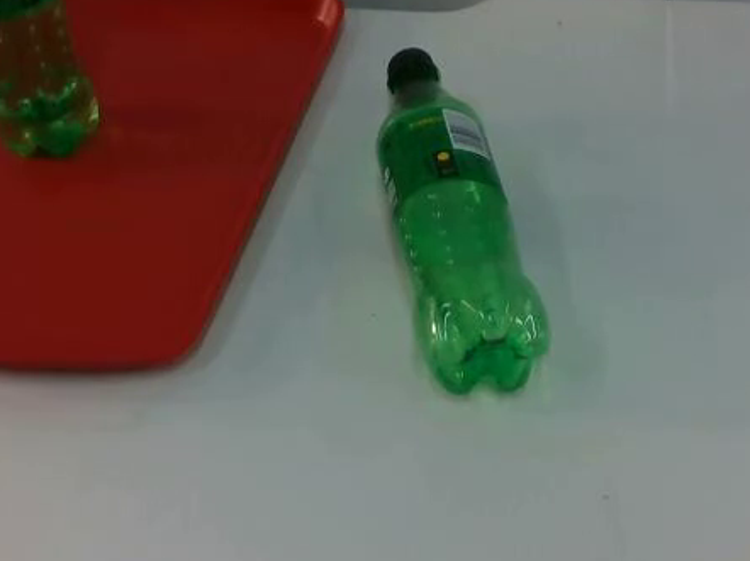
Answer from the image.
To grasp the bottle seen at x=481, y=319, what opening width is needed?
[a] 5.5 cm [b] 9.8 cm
[a]
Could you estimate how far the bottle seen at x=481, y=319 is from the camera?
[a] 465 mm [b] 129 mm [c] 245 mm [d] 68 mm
[a]
